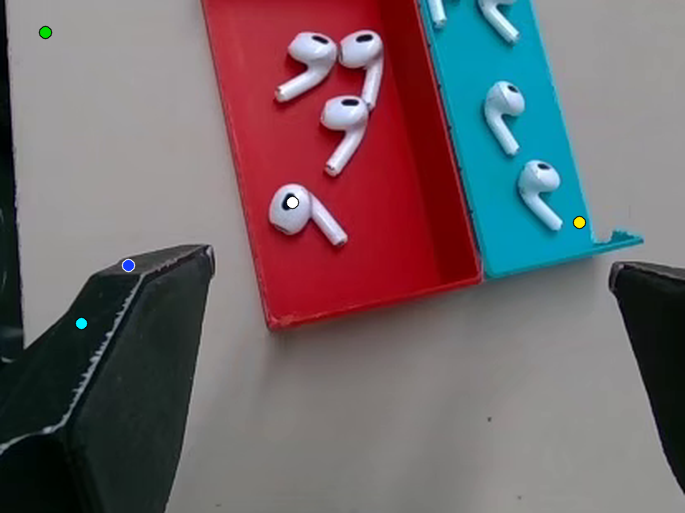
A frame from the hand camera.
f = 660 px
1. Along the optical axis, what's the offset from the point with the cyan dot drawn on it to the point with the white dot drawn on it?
16.0 cm
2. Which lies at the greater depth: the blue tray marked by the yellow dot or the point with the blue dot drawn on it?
The blue tray marked by the yellow dot
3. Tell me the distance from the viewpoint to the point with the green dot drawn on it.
23.1 cm
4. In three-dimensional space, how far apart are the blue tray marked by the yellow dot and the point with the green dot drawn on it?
21.9 cm
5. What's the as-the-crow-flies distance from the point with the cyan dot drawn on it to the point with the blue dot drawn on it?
2.1 cm
